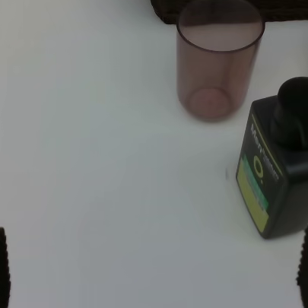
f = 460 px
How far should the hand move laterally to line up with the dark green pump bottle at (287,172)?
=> right 0.081 m
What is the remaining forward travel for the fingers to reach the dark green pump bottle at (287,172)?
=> 0.135 m
